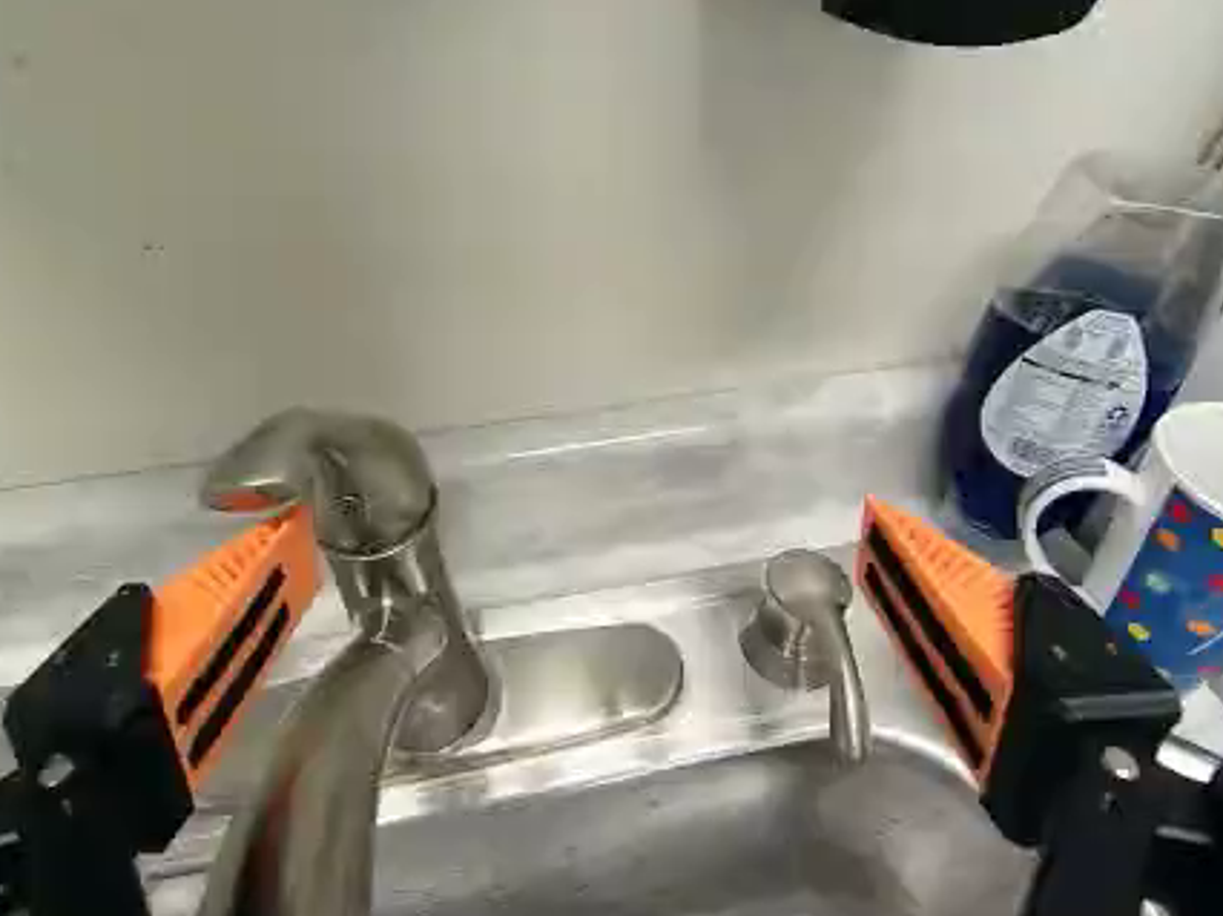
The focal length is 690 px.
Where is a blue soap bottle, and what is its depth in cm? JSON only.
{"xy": [1118, 277], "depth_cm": 30.3}
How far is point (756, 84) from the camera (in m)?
0.296
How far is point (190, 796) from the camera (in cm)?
12.4
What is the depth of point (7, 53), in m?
0.235
